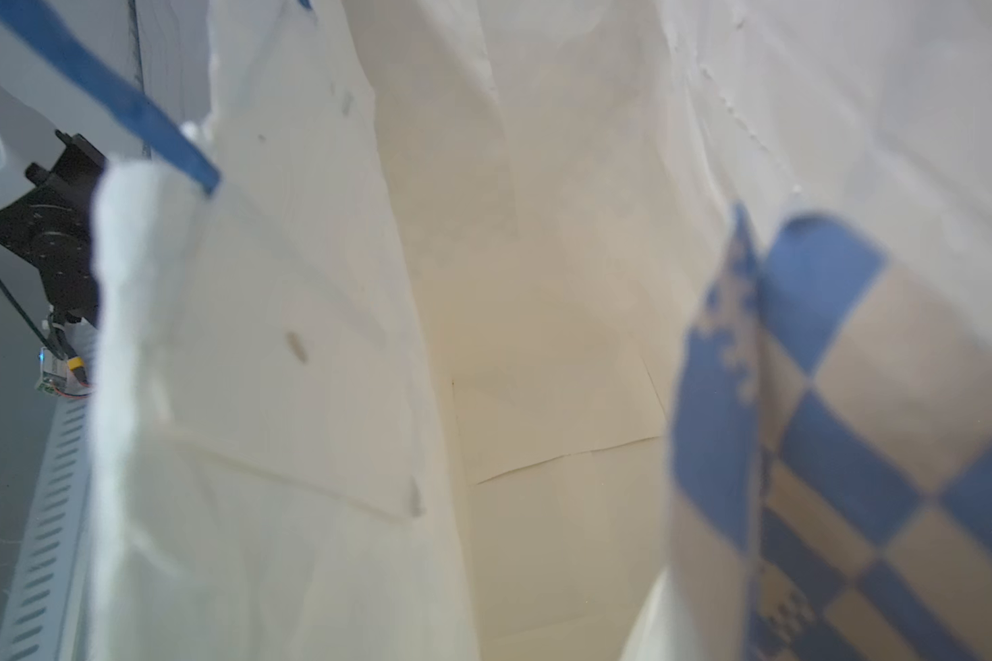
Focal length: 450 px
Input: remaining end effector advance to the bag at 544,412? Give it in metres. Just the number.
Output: 0.232
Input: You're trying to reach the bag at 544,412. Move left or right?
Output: right
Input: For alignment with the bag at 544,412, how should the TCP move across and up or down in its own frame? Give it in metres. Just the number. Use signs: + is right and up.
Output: 0.021, -0.079
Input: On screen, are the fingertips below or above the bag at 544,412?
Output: below
